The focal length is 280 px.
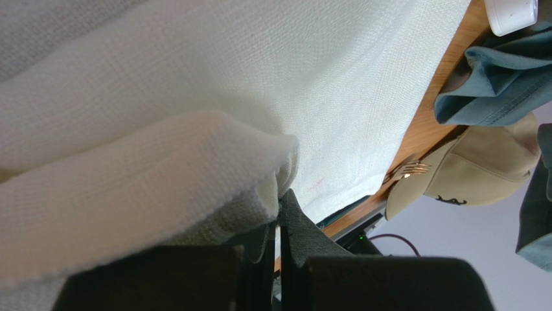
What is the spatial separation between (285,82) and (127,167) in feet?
0.199

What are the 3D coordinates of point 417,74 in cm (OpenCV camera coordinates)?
(7.8, -4.8, 15.9)

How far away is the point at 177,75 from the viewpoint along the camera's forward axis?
79 mm

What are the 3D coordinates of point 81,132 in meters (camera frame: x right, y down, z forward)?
(-0.054, -0.007, 0.075)

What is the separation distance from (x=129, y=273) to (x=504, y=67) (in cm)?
24.4

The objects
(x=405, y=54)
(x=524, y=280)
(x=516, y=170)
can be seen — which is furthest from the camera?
(x=524, y=280)

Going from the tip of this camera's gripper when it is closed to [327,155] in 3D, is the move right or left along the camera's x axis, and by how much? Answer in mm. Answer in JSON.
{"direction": "right", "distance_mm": 29}

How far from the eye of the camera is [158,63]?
74 millimetres

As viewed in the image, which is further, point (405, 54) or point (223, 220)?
point (405, 54)

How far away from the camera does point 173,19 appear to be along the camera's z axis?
7.0 centimetres

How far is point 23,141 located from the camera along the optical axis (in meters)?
0.070

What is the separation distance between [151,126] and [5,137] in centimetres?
3.3

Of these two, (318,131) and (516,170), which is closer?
(318,131)

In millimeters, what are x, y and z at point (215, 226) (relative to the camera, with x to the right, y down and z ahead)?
(-21, 22, 89)

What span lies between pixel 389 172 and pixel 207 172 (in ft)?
1.025

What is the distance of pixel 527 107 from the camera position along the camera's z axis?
0.191m

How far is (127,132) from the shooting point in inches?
3.22

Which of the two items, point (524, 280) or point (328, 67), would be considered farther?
point (524, 280)

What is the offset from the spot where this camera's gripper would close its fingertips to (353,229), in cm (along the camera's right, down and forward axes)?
(13.7, 11.5, 37.2)

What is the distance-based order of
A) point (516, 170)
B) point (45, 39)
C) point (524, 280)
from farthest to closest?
1. point (524, 280)
2. point (516, 170)
3. point (45, 39)

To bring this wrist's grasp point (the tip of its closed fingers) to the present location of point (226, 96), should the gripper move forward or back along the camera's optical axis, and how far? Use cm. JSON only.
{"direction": "back", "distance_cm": 5.5}

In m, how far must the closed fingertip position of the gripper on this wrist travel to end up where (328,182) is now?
0.058

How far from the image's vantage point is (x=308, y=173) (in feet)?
0.554

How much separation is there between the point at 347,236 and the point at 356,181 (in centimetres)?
32.1

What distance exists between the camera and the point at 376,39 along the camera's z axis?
11.8 centimetres

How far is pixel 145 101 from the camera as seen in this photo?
0.079 meters

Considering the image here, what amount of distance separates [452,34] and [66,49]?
0.564 ft
